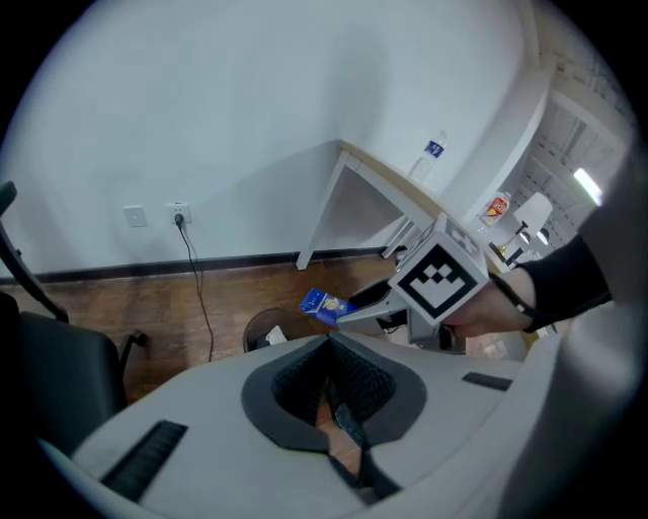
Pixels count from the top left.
**What's the distance from my viewpoint to the surface at (x=270, y=304)?**
Roughly 738 mm.

**Need to know the nearer one: the bin near (x=265, y=328) or the carton near (x=325, y=303).**
The carton is nearer the lens.

**Measure the straight-line distance from the carton near (x=325, y=303) to the bin near (x=265, y=328).**
I get 556 mm.

